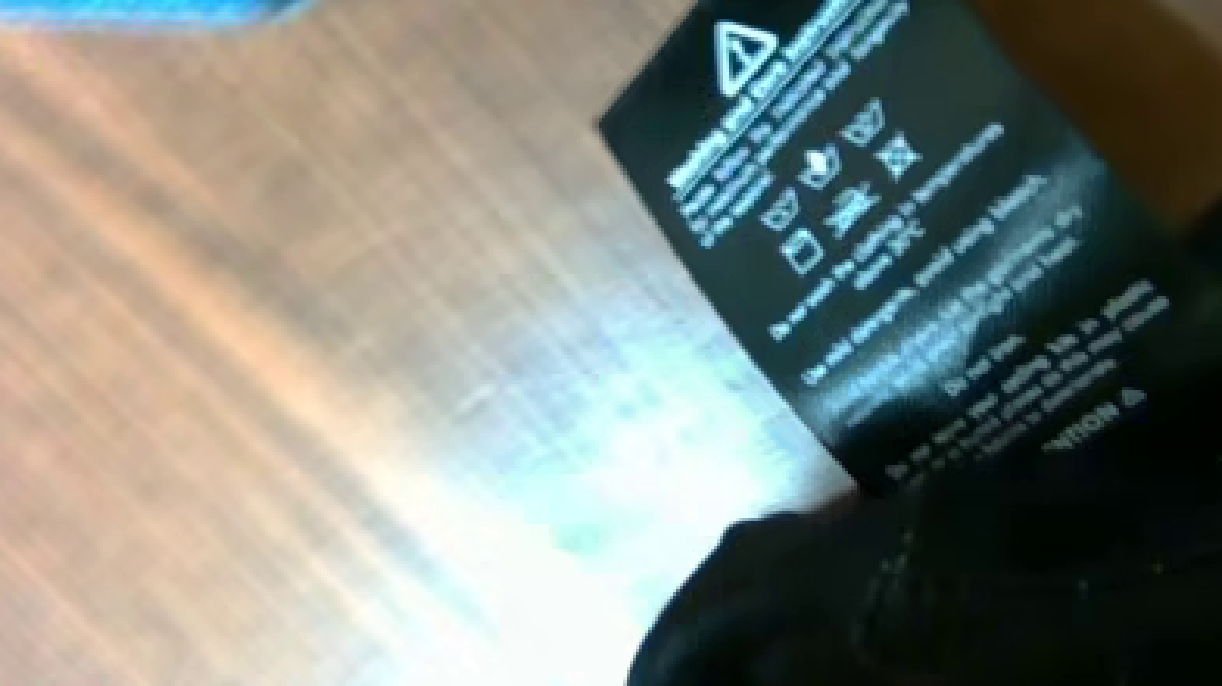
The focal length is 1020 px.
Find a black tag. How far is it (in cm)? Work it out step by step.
Pixel: (971, 310)
Edge pixels: (703, 1), (1097, 443)
Size in pixels = √((1097 - 703)² + (443 - 1)²) = 592 px
Real size ≈ 4.8 cm
Depth = focal length · real size / size in pixels = 1020 · 4.8 / 592 = 8.3 cm
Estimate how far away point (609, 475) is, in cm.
10.3
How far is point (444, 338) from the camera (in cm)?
10.4
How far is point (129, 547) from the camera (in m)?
0.138
